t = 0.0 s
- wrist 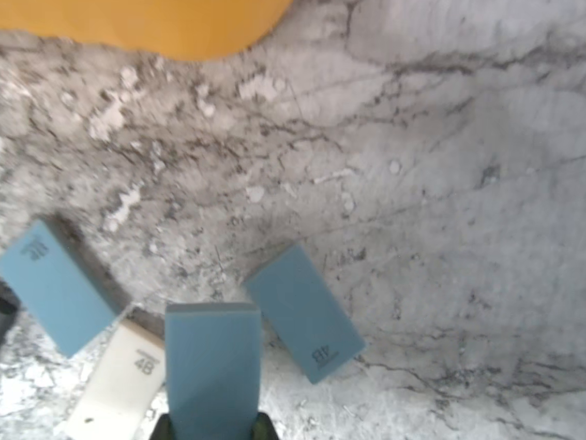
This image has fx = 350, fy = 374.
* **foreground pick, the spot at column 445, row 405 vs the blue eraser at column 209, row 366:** blue eraser at column 209, row 366
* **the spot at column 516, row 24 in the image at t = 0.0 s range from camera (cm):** 16.4
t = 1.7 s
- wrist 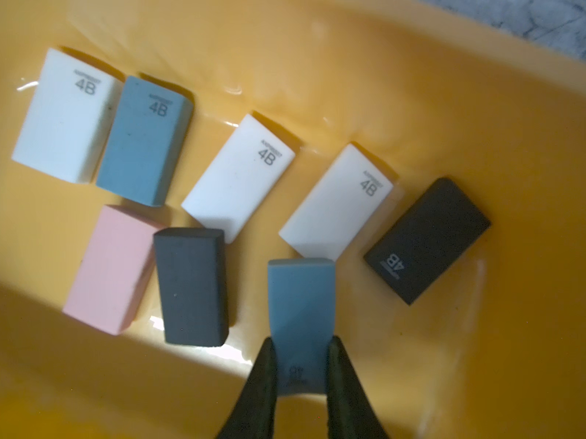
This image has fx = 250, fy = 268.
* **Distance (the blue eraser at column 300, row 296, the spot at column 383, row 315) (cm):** 4.9
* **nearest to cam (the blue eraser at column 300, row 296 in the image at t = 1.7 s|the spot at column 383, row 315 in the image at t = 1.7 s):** blue eraser at column 300, row 296 in the image at t = 1.7 s
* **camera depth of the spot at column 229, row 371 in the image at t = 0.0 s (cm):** 8.2
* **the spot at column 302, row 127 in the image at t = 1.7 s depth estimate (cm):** 10.2
